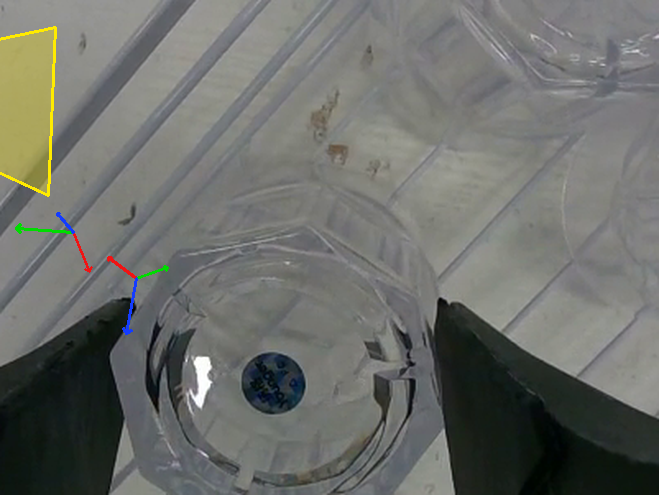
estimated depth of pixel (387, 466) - 0.134 m
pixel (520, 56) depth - 0.126 m
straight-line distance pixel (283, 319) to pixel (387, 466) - 0.037 m
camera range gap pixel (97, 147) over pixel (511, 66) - 0.114 m
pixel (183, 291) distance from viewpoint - 0.131 m
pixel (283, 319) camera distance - 0.132 m
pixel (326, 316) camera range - 0.132 m
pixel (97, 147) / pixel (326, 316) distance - 0.148 m
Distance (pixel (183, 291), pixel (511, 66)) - 0.080 m
